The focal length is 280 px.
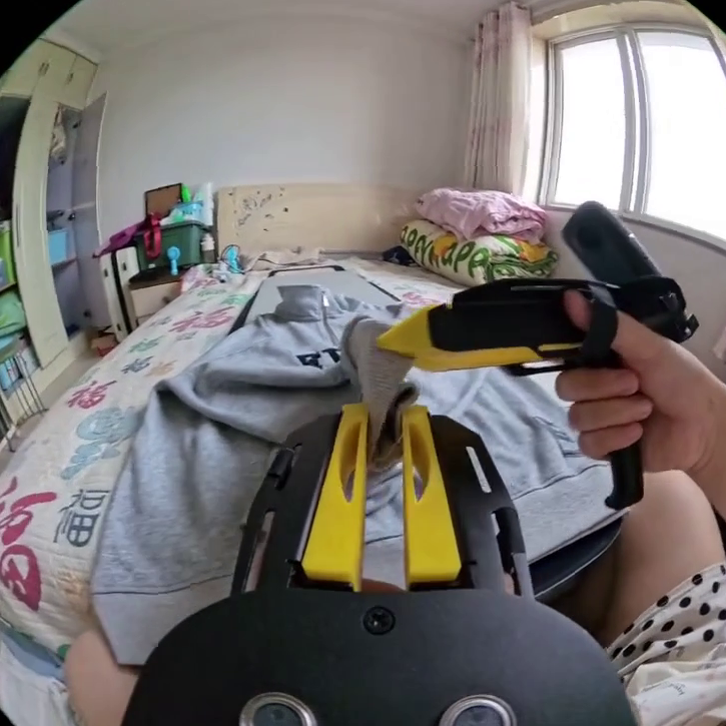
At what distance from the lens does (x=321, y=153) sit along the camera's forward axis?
71.80 inches

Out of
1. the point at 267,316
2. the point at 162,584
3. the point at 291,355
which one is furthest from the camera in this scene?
the point at 267,316

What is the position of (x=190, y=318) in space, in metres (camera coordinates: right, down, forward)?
(-0.538, -0.150, 0.791)

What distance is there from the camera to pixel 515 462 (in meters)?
0.256

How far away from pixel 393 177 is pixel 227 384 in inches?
88.72

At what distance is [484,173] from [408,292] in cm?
145.9

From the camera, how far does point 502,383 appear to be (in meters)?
0.406

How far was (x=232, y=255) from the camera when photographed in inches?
61.76

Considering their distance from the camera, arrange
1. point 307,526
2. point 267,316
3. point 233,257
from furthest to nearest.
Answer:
point 233,257
point 267,316
point 307,526

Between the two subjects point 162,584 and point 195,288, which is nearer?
point 162,584

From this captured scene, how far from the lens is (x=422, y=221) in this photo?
1782 mm

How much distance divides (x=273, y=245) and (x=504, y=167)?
65.93 inches

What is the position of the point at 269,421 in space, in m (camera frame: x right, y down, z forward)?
(-0.114, 0.068, 0.327)

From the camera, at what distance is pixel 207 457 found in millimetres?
270

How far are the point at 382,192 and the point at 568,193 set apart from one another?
136.0cm

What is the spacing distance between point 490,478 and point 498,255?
1.402m

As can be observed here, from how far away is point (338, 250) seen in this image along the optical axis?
209.6 cm

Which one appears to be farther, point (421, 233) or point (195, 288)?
point (421, 233)

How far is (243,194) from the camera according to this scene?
1.798 m

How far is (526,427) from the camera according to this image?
0.309 m

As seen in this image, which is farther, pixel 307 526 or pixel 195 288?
pixel 195 288

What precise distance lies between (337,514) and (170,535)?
225 millimetres

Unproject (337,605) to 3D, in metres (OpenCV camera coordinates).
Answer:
(-0.006, 0.048, 0.042)
